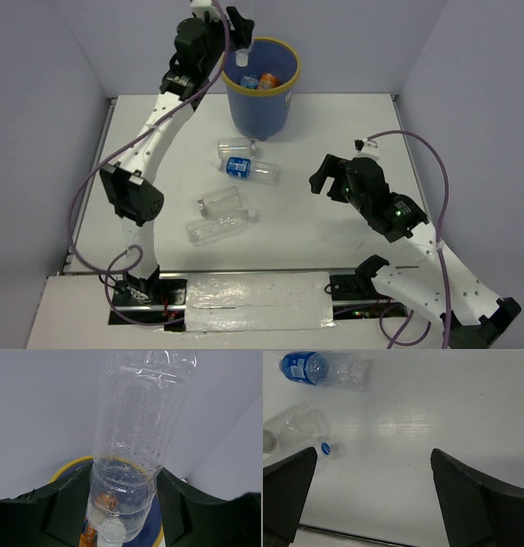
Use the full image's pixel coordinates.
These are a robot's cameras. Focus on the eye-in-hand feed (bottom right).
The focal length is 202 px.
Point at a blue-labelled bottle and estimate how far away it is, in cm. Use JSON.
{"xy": [322, 370], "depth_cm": 38.9}
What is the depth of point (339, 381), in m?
0.406
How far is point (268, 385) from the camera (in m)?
0.497
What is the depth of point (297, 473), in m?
0.119
